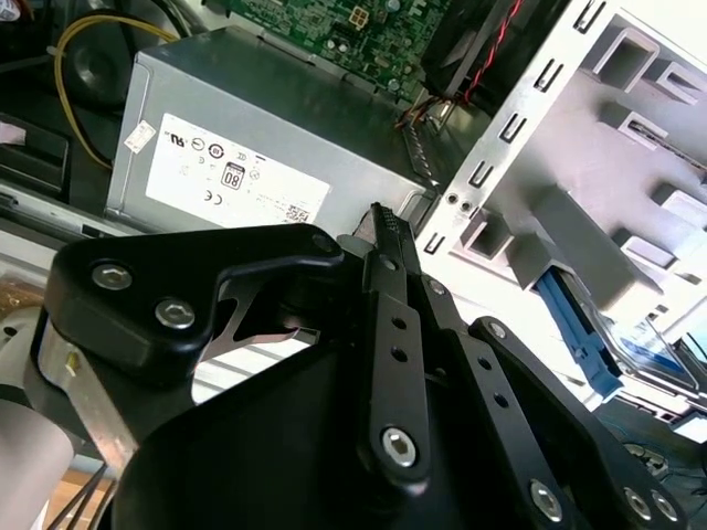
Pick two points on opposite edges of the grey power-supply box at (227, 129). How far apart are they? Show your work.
Actual size ≈ 14.5 cm
Endpoints: (122, 128), (399, 133)
Size in the image = √((399 − 122)² + (133 − 128)²) = 277 px
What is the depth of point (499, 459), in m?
0.069
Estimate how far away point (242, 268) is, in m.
0.093
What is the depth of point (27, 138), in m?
0.199
